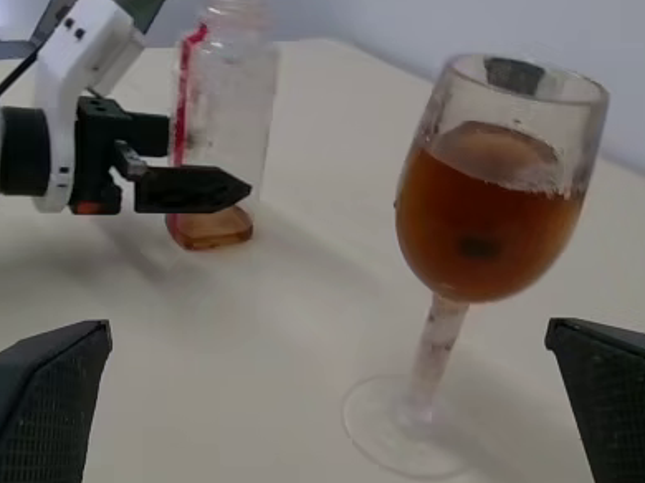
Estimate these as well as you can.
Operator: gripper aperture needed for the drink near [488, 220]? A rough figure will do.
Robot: Around 6 cm, I'd say.
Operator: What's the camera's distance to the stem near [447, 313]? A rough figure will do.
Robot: I'd estimate 27 cm.
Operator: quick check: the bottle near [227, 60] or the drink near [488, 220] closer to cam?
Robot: The drink is nearer the lens.
